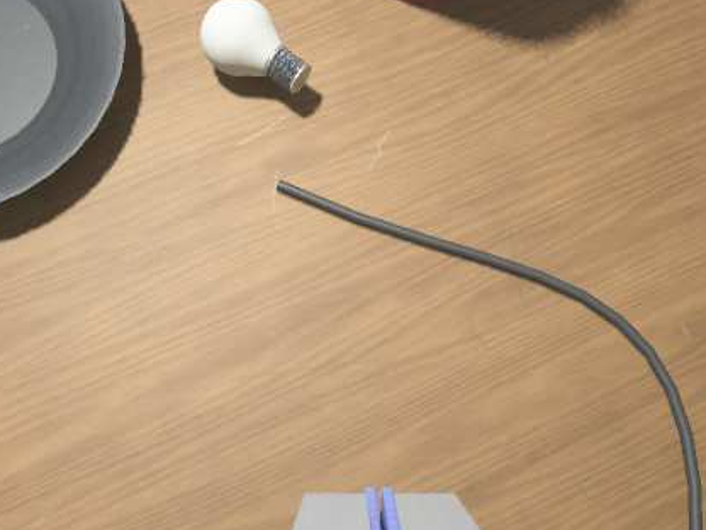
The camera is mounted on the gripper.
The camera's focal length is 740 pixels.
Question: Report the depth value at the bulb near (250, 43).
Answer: About 0.286 m

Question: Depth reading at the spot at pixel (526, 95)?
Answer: About 0.318 m

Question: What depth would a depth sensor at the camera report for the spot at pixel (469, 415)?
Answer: About 0.280 m

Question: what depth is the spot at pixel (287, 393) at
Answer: About 0.276 m

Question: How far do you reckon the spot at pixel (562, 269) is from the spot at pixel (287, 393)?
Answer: About 0.119 m

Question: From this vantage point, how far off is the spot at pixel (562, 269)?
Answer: About 0.299 m

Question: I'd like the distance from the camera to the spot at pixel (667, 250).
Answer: About 0.304 m

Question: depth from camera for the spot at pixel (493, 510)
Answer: About 0.271 m

